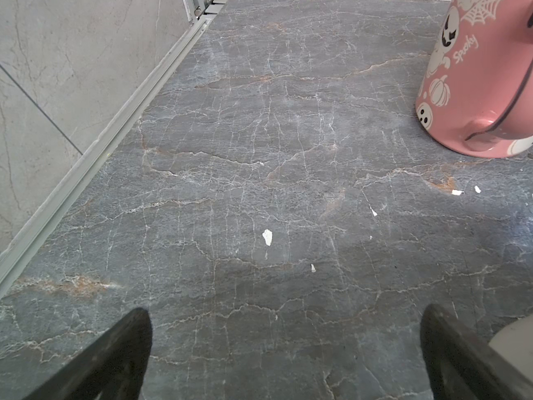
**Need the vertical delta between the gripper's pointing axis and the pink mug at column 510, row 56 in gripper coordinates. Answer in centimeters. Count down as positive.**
-7.3

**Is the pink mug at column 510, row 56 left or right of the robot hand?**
right

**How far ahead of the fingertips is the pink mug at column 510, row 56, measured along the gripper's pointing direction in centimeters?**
8.7

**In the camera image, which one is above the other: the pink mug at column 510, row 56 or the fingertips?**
the pink mug at column 510, row 56

